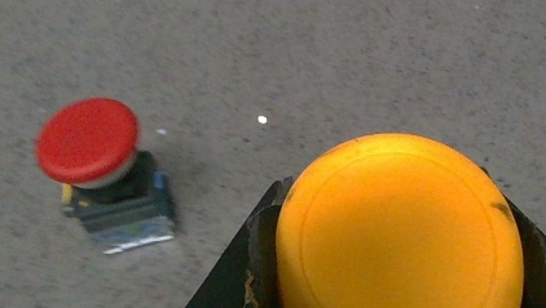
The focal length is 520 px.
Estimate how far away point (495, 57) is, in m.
0.332
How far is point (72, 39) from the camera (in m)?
0.335
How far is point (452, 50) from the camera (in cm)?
33.6
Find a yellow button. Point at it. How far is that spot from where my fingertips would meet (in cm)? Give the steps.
Where the fingertips would meet: pixel (371, 192), depth ≈ 10.2 cm
Yellow button: pixel (399, 246), depth ≈ 7.5 cm
Ahead = object depth - fingertip depth = 7.5 - 10.2 = -2.7 cm
Right of the fingertips ≈ 0.2 cm
Down from the fingertips ≈ 0.2 cm
Total distance = √(ahead² + right² + down²) = √((-2.7)² + 0.2² + 0.2²) = 2.7 cm
